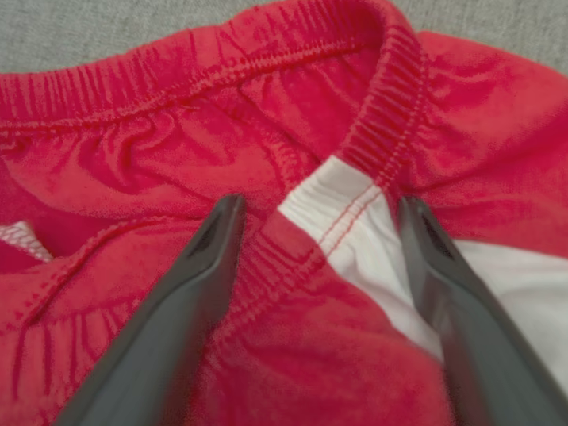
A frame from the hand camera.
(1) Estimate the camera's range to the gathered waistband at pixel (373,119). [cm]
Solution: 9.1
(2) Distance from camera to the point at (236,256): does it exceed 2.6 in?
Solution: yes
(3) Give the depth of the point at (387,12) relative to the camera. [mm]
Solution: 91
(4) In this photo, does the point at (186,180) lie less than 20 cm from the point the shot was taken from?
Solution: yes
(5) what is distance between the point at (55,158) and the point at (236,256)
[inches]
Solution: 2.7
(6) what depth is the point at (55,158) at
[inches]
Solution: 4.7
